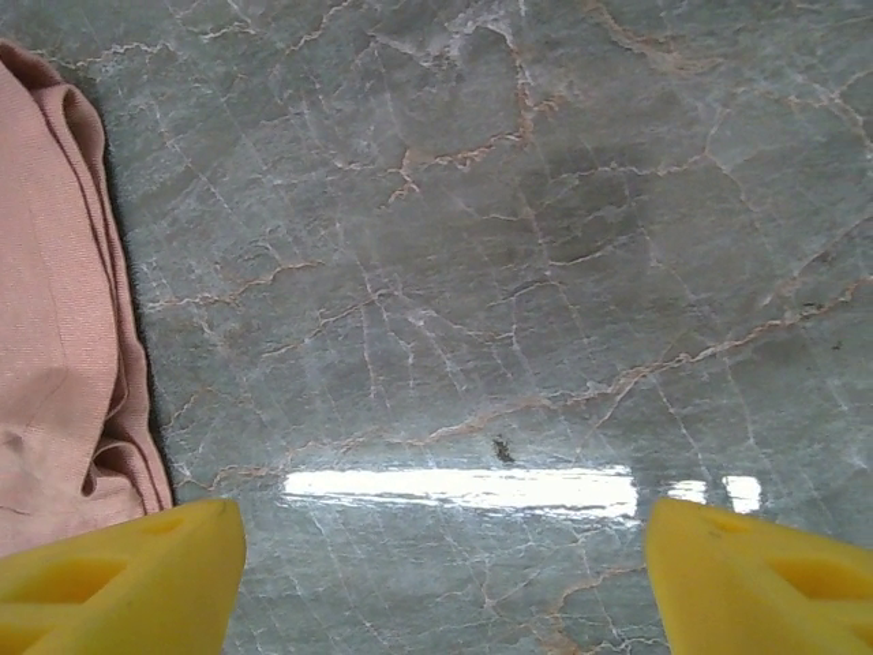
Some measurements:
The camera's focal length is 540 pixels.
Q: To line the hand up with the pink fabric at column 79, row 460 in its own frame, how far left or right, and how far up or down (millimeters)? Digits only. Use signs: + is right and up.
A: -109, -34
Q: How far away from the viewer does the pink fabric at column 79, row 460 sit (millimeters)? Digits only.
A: 159
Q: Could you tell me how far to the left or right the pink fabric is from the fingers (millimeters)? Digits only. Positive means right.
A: -109
